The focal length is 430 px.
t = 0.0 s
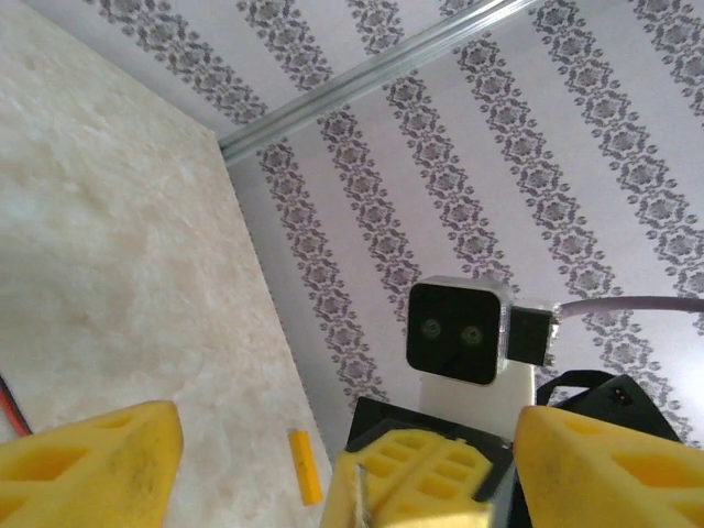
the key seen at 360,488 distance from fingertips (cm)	4
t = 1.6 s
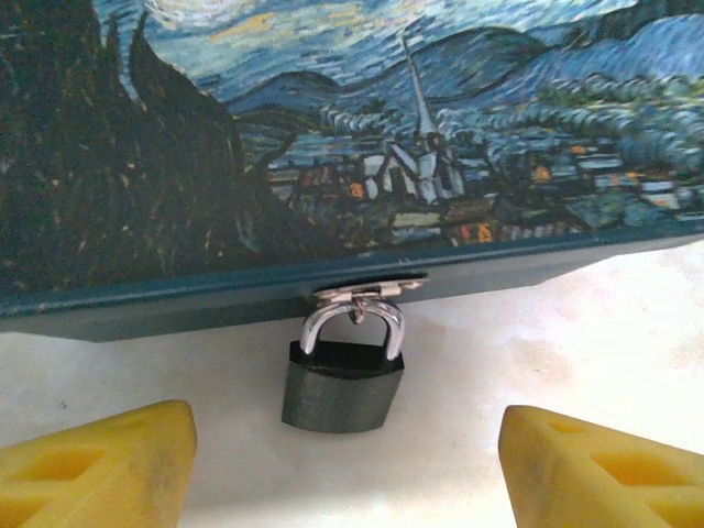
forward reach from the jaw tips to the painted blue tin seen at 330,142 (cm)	1
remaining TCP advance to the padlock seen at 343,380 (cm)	2
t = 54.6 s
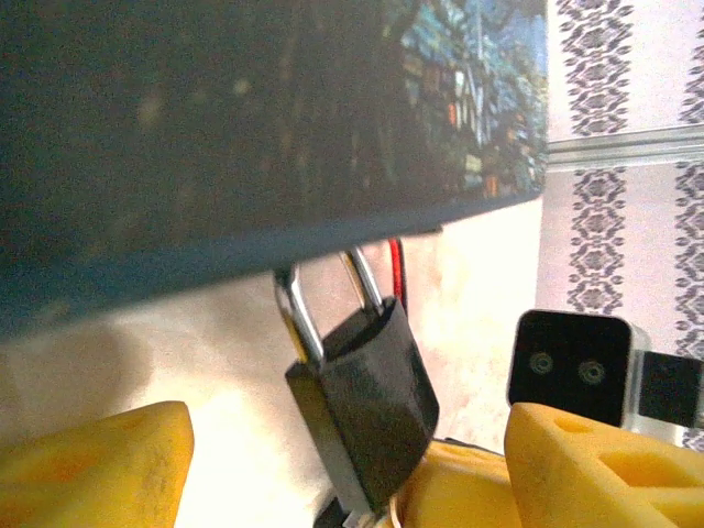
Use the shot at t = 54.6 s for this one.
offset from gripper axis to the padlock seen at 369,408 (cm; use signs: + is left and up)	[0, 2]
